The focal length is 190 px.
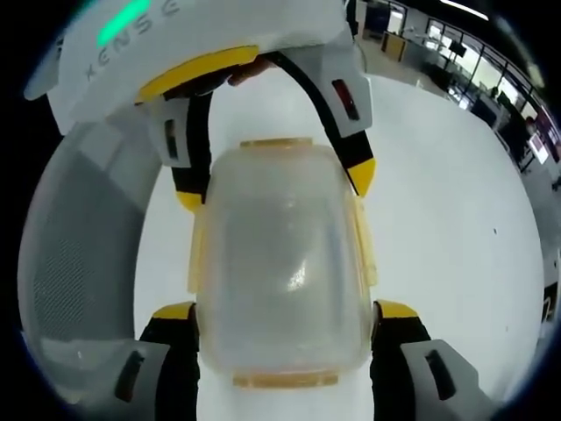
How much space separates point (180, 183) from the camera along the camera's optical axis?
0.122 m

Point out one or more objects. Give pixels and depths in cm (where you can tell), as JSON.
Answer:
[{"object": "container", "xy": [280, 263], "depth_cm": 15.0}, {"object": "chair", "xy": [79, 254]}]

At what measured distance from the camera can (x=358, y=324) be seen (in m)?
0.118

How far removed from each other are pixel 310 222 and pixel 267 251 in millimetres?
45

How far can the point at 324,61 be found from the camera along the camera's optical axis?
0.061 meters

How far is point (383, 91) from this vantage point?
1.102 ft

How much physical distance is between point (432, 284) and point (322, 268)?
152 millimetres

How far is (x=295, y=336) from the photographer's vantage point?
12.2 centimetres

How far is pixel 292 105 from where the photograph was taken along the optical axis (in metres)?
0.291

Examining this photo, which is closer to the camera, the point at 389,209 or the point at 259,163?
the point at 259,163

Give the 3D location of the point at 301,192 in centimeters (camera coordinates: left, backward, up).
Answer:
(-1.6, -17.1, 2.2)

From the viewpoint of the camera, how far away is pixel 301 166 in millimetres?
179

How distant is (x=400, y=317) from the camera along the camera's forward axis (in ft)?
0.235

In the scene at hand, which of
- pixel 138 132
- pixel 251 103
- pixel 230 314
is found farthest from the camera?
pixel 251 103

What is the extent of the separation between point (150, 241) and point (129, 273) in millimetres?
68

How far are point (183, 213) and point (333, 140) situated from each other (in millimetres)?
191

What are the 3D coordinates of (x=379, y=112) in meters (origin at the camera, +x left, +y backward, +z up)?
(-0.187, -0.288, 0.203)

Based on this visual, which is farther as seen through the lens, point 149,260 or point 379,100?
point 379,100
